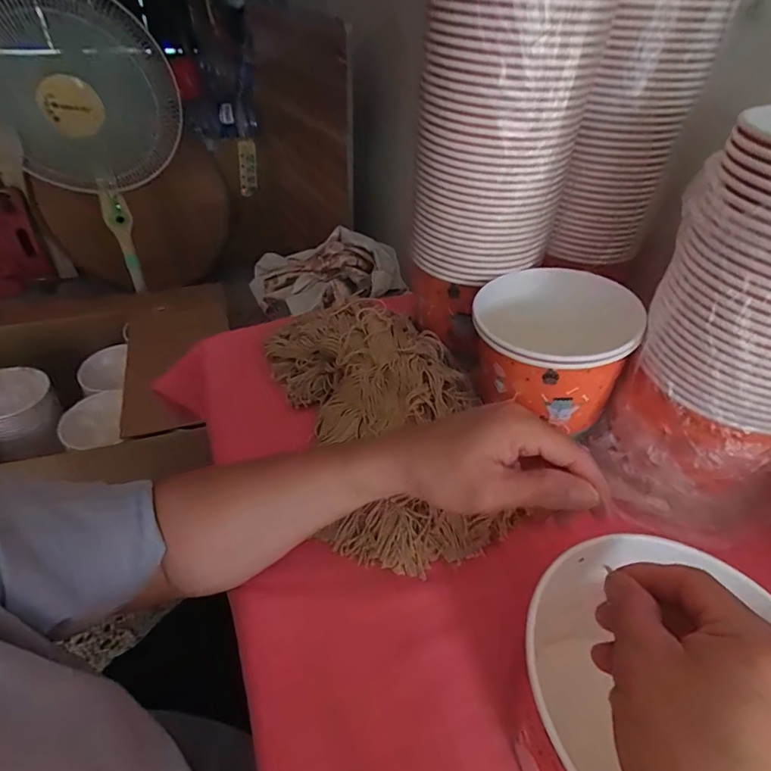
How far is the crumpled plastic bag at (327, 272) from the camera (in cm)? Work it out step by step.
Opposite edges: (249, 286), (396, 254)
True span ≈ 38.3 cm
Span in pixels = √((396 − 249)² + (286 − 254)²) = 150 px
Focal length ≈ 470 px
Depth = focal length × true span / span in pixels = 470 × 38.3 / 150 = 120.0 cm
